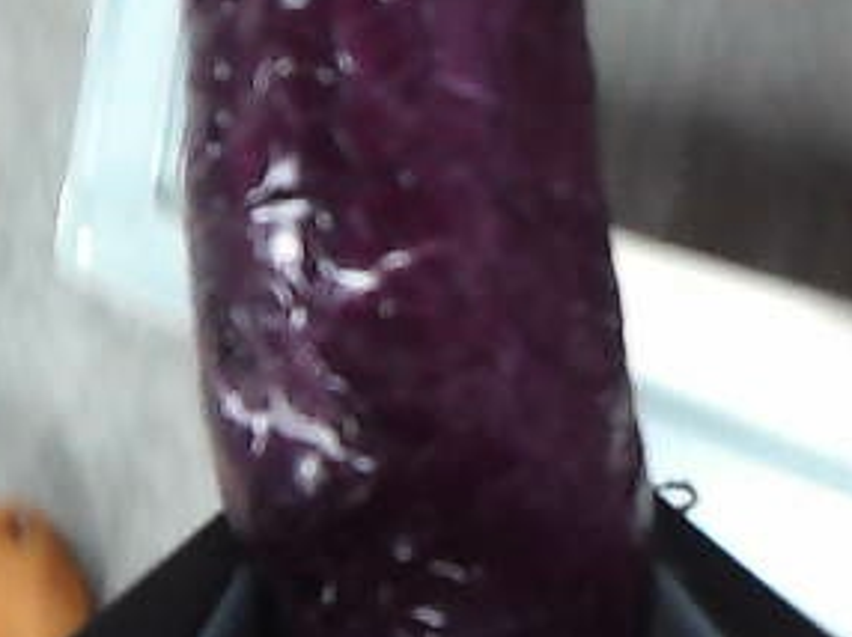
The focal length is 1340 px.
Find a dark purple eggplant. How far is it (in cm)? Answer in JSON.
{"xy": [424, 433], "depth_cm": 10.0}
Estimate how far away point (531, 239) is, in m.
0.10
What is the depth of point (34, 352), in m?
0.37
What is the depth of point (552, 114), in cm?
10.0
